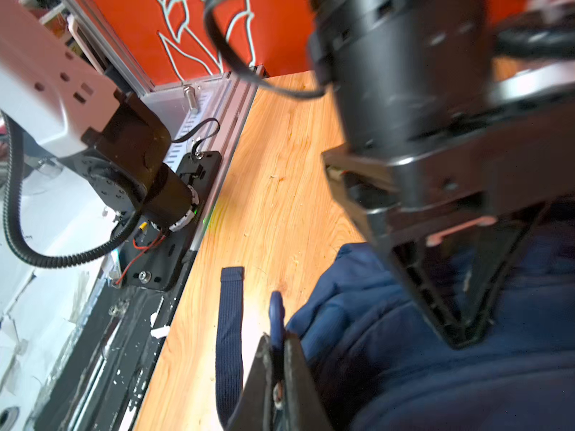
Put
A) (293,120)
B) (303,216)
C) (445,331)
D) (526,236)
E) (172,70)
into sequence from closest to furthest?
1. (526,236)
2. (445,331)
3. (303,216)
4. (293,120)
5. (172,70)

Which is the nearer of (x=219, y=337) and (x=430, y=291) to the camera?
(x=430, y=291)

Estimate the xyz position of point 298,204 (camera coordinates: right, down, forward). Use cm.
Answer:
(1.2, -1.3, 29.2)

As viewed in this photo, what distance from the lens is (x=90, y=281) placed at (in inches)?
12.55

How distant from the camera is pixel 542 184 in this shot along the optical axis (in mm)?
75

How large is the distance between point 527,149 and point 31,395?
45.4 cm

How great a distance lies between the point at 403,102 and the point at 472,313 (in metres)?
0.111

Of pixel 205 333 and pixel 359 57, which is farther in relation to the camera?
pixel 205 333

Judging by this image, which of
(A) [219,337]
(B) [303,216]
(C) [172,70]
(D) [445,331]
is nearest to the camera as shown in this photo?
(D) [445,331]

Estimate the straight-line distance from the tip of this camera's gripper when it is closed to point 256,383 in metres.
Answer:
0.027

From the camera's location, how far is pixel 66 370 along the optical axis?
10.52 inches

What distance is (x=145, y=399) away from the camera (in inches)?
9.14

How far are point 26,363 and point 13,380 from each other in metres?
0.018

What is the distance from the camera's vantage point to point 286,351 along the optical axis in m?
0.083

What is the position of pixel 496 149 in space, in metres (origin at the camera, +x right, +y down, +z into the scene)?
(0.058, -0.017, 0.069)

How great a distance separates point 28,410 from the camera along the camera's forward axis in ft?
0.842

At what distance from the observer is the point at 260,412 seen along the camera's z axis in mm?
61

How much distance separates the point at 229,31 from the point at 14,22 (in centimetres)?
34.5

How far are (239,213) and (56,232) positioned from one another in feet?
1.099

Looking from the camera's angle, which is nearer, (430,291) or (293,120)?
(430,291)

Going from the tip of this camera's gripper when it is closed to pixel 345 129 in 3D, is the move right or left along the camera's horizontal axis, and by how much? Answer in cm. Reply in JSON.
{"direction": "right", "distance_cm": 2.8}

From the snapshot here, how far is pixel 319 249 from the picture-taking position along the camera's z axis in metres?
0.258

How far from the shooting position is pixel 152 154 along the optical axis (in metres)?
0.235

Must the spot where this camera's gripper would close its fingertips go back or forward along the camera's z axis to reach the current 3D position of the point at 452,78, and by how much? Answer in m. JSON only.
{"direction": "back", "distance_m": 0.019}

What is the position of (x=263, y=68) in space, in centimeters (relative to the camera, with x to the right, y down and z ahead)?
(-4.7, -27.3, 46.8)

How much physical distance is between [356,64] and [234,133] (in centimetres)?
33.6

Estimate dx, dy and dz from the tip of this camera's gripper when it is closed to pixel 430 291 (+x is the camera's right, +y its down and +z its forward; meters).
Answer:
(0.072, -0.014, 0.022)
